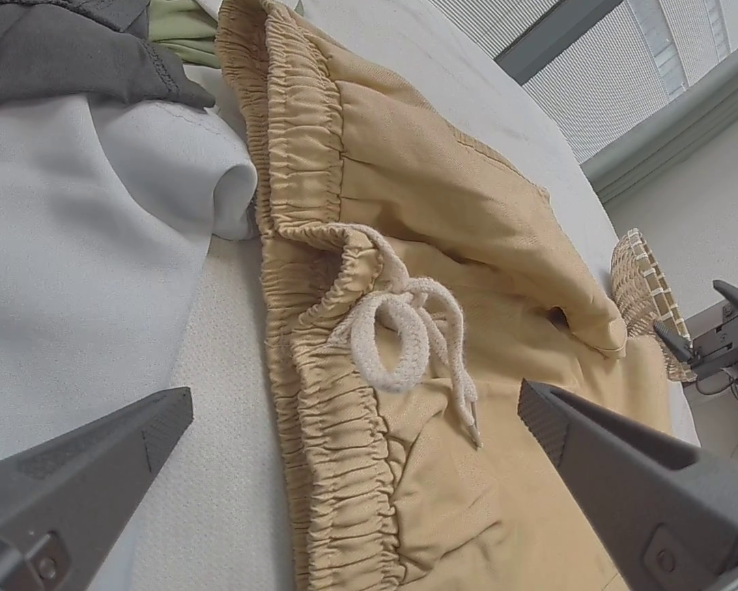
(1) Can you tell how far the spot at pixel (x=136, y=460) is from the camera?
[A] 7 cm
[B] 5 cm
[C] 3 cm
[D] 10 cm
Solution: [A]
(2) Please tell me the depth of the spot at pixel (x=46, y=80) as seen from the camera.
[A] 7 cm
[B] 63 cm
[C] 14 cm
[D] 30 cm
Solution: [A]
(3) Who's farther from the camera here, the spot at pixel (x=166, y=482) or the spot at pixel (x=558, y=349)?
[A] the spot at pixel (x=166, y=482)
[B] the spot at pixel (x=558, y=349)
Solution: [B]
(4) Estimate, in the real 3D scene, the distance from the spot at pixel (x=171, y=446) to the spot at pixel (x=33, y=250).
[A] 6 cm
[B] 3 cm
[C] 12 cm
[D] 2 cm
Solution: [A]
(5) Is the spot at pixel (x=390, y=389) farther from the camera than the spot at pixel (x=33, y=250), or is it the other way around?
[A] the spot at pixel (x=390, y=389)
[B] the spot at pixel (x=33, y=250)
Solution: [A]
